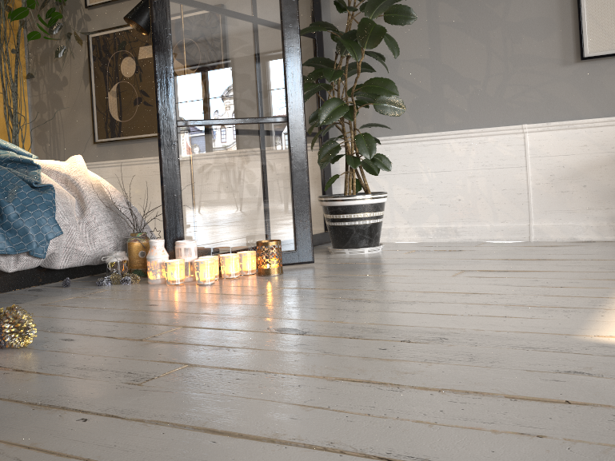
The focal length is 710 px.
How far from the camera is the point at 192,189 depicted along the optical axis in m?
3.06

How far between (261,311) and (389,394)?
920 millimetres

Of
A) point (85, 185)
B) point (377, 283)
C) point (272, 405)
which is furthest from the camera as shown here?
point (85, 185)

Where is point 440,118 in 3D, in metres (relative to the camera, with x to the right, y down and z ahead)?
(0.72, -0.61, 3.80)

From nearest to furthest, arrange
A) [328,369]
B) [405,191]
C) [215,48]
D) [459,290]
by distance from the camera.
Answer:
[328,369] < [459,290] < [215,48] < [405,191]

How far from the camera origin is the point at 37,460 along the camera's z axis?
3.66 feet

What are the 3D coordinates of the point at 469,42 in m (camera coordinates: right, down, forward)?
(0.86, -1.00, 3.67)

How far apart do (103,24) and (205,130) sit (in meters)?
2.49

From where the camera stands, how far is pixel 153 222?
498 centimetres

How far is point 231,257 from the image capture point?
9.55ft

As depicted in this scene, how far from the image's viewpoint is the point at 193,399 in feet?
4.41

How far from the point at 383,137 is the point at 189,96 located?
4.40 feet

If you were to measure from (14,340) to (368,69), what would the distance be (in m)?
2.43

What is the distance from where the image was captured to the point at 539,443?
1.03 m

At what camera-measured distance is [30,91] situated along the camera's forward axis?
5.55m

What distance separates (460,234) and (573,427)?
9.07ft

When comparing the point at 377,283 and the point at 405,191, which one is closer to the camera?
the point at 377,283

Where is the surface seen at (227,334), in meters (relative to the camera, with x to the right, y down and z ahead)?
(-0.21, 0.27, 1.90)

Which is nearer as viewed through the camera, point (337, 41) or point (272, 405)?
point (272, 405)

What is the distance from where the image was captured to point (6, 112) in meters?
5.39

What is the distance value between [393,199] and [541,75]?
1.05 metres

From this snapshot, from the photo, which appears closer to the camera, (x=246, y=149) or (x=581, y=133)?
(x=246, y=149)

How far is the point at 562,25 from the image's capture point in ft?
11.2
